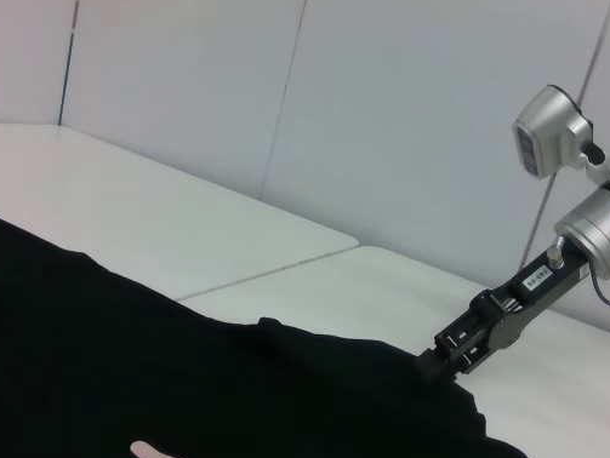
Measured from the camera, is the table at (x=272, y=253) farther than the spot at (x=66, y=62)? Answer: No
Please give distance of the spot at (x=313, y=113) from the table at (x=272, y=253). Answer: 23.8 centimetres
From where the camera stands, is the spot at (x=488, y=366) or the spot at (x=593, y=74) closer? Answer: The spot at (x=488, y=366)
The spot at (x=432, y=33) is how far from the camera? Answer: 85.6 centimetres
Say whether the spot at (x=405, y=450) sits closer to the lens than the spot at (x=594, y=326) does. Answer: Yes
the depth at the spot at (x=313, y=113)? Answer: 93.7 centimetres
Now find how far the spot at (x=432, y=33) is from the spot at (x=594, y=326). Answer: 37.3 centimetres
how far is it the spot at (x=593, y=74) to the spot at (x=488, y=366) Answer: 34.7 centimetres
